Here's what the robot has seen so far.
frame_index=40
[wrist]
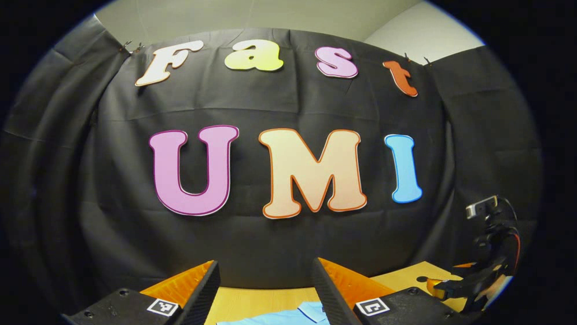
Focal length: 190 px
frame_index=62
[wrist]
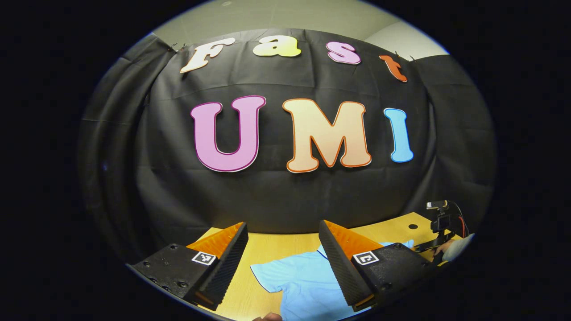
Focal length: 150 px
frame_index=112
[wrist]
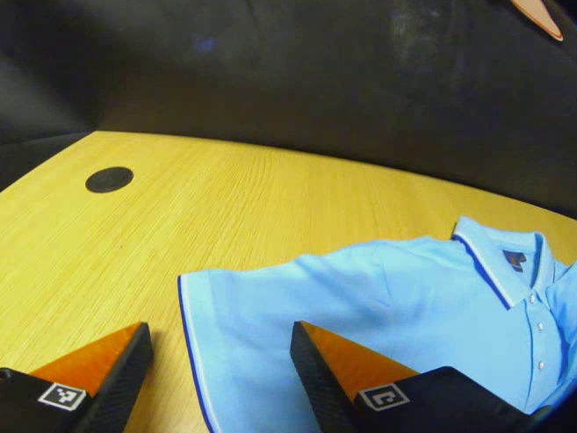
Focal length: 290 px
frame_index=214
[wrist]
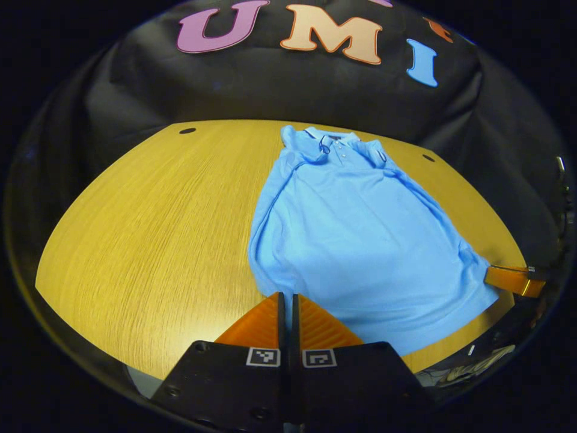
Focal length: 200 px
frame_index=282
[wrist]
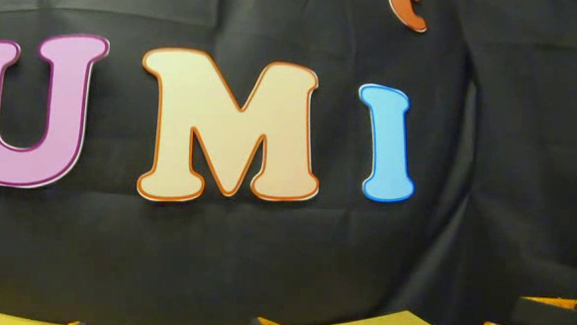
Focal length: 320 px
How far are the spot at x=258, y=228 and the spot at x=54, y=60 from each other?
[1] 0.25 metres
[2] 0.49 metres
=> [2] 0.49 metres
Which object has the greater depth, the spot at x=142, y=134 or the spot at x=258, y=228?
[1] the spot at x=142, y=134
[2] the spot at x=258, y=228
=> [2] the spot at x=258, y=228
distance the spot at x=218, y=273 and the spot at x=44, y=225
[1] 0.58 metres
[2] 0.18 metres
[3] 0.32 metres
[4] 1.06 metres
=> [3] 0.32 metres
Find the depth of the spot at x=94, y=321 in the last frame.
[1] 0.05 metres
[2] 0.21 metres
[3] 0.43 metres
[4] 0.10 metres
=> [3] 0.43 metres
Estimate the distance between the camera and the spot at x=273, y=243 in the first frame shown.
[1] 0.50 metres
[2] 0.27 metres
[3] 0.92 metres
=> [1] 0.50 metres
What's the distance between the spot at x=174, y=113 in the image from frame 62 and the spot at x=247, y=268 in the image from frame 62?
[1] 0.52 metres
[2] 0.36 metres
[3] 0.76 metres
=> [3] 0.76 metres
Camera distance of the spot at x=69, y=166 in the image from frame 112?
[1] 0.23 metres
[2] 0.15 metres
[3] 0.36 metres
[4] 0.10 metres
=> [1] 0.23 metres
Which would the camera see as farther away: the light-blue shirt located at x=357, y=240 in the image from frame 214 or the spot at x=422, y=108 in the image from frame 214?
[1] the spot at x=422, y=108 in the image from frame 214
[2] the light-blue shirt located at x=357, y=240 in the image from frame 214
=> [1] the spot at x=422, y=108 in the image from frame 214
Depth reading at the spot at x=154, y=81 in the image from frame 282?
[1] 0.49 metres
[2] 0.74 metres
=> [1] 0.49 metres
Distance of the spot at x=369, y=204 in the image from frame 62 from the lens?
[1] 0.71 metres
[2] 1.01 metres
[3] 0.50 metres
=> [3] 0.50 metres
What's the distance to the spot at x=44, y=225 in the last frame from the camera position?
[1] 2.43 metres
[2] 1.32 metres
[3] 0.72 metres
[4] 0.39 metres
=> [4] 0.39 metres
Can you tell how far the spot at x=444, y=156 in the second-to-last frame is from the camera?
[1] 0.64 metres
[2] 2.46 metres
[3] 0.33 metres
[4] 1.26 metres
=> [1] 0.64 metres
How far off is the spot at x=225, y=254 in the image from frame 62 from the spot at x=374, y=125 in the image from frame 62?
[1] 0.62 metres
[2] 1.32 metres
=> [1] 0.62 metres
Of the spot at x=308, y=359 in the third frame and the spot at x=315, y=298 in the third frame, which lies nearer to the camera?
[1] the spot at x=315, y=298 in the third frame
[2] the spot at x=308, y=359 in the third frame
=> [2] the spot at x=308, y=359 in the third frame
